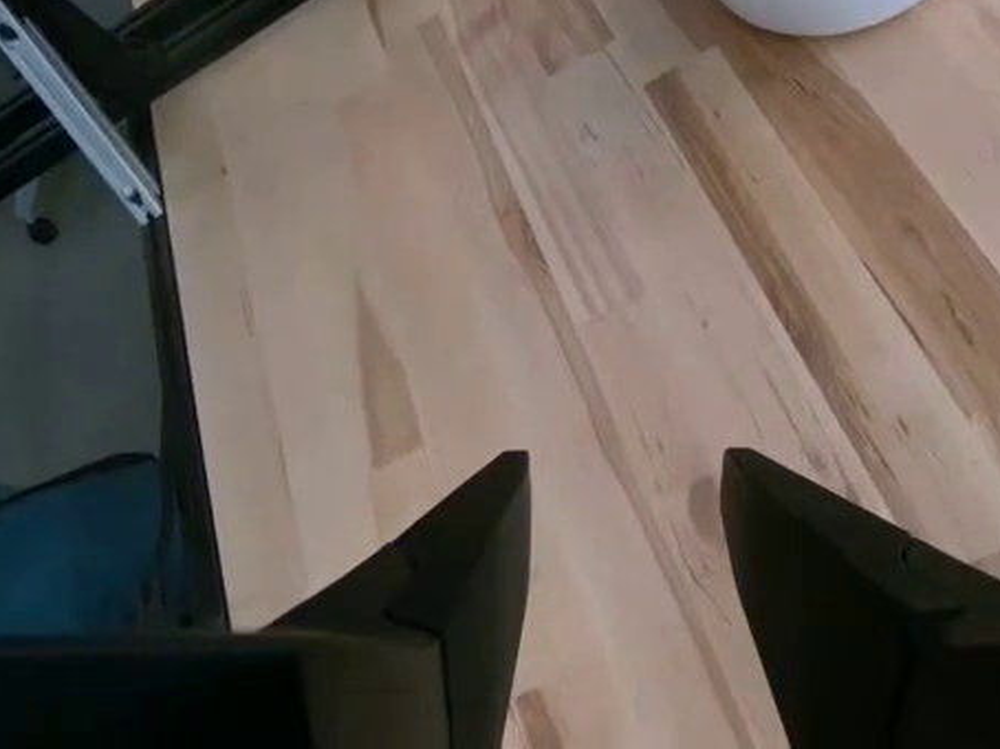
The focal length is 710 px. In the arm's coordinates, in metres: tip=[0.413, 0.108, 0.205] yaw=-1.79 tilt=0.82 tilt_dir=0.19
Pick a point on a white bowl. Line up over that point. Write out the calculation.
White bowl: pixel (831, 1)
Going straight down, the gripper lands at: (798, 578)
Offset right in the image ≈ 0.048 m
Offset up in the image ≈ 0.250 m
Image right, in the arm's axes = (cos(yaw), sin(yaw)) = (cos(-1.79), sin(-1.79)) = (-0.217, -0.976)
Image up, in the arm's axes = (-sin(yaw), cos(yaw)) = (0.976, -0.217)
Move = offset right × image right + offset up × image up = 0.048 × (-0.217, -0.976) + 0.250 × (0.976, -0.217) = (0.234, -0.101) m
Target = tip + move = (0.413, 0.108) + (0.234, -0.101) = (0.647, 0.007) m
Length of the move = √(0.234² + (-0.101)²) = 0.255 m
Lined up before the move (within 0.02 m)? 0.255 ≥ 0.02, so no
